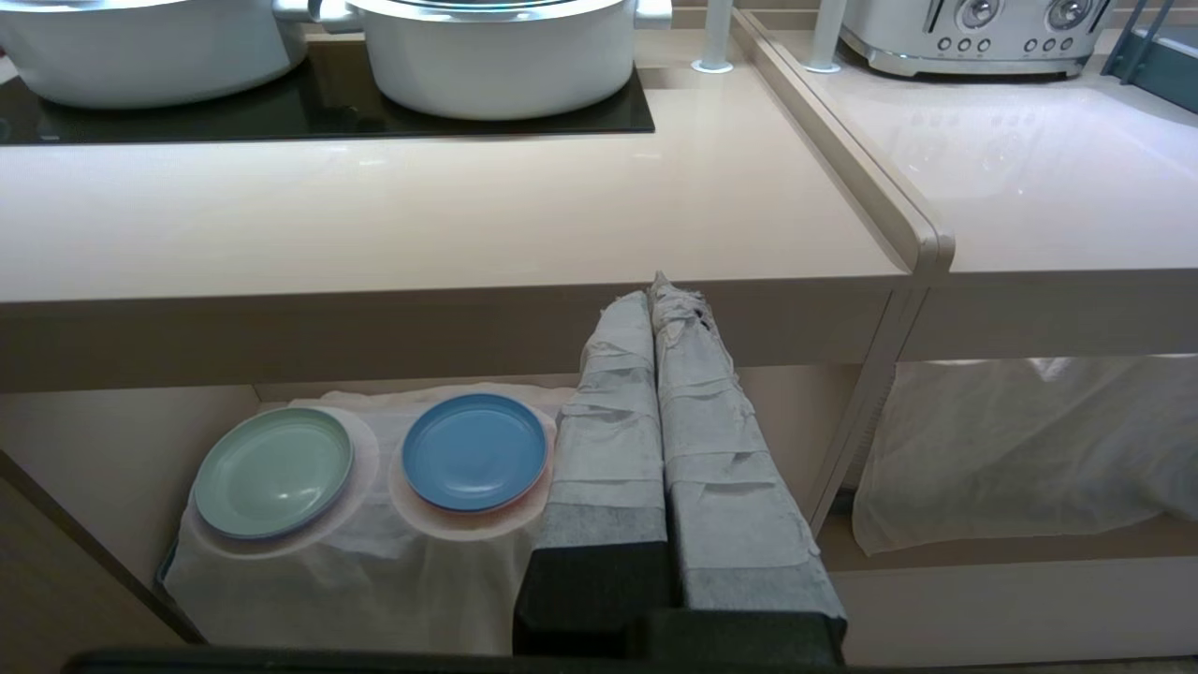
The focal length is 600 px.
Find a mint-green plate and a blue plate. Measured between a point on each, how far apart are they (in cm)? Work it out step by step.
Mint-green plate: at (276, 466), depth ≈ 81.2 cm
Blue plate: at (475, 450), depth ≈ 83.4 cm
Difference across the image ≈ 26.9 cm
Depth difference = 83.4 − 81.2 = 2.2 cm
Distance = √(difference across the image² + depth difference²) = √(26.9² + 2.2²) = 27.0 cm
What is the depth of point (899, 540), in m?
0.817
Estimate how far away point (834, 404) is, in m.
0.589
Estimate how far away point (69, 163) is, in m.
0.591
